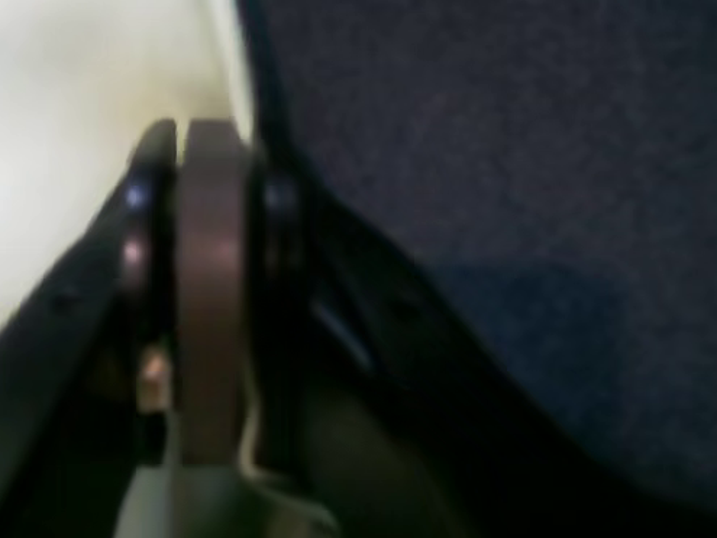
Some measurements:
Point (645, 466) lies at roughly 12 cm from the camera.
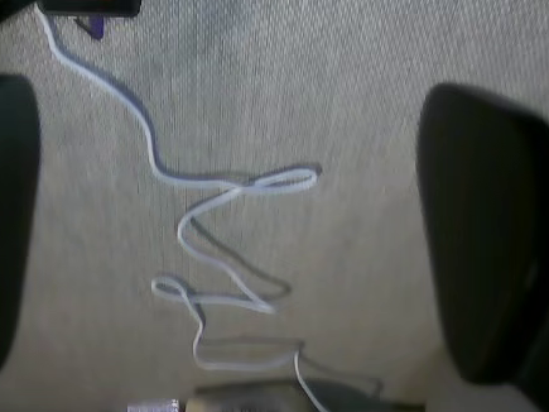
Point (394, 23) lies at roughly 77 cm from the camera.
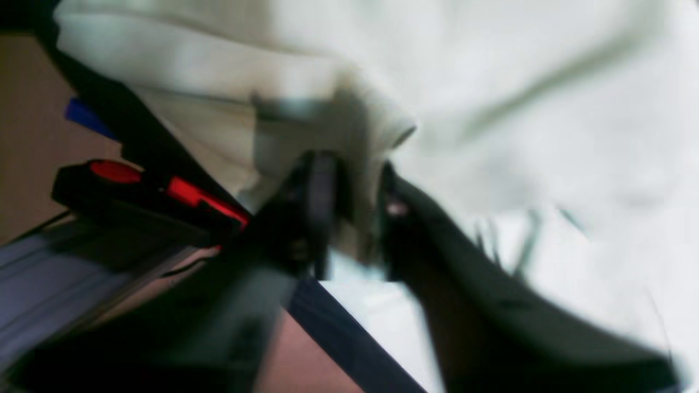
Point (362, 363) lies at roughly 20 cm from the camera.
